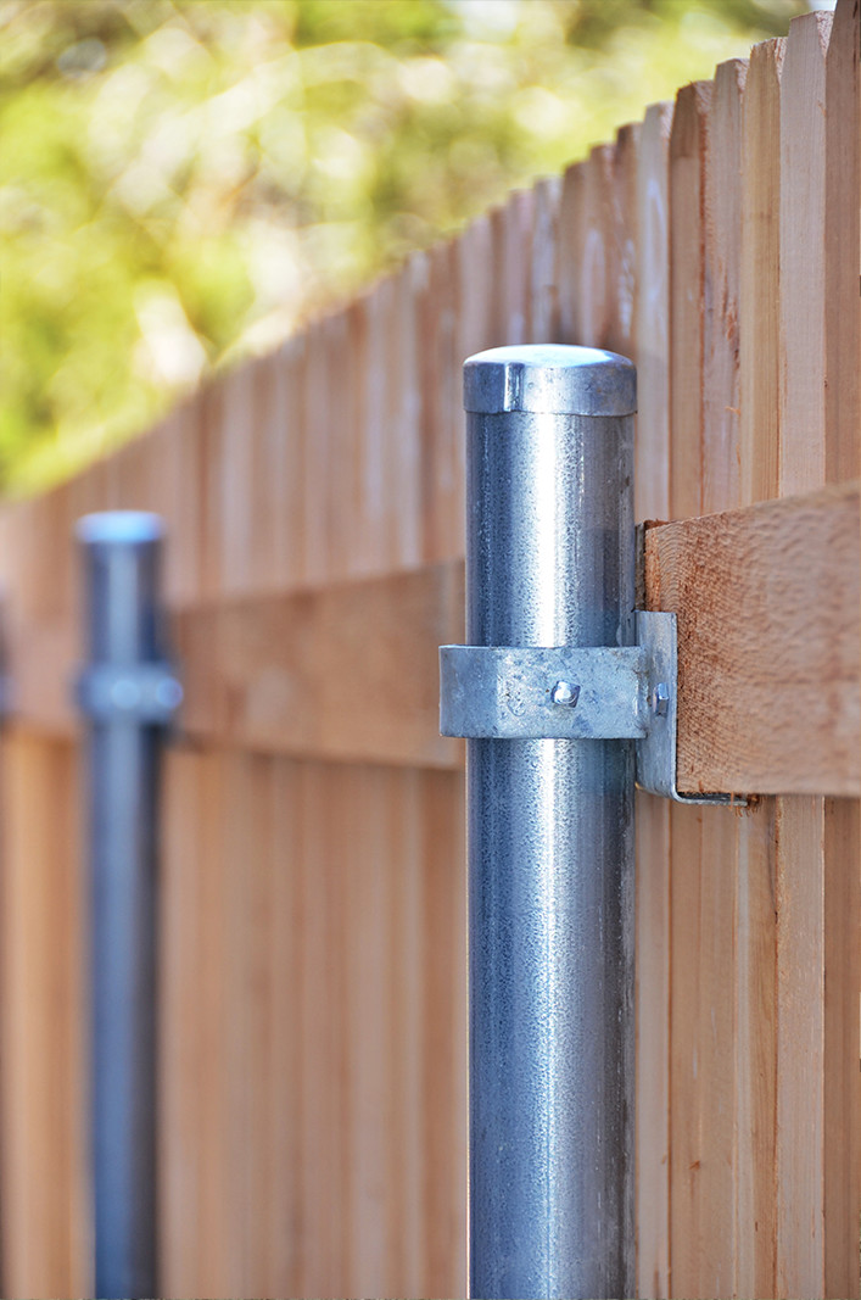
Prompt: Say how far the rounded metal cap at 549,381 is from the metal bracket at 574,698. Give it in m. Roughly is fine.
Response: 0.12

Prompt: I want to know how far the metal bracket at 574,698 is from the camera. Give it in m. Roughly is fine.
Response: 0.85

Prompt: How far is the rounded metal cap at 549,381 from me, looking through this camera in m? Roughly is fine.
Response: 0.86

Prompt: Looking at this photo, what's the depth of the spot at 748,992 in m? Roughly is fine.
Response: 0.86

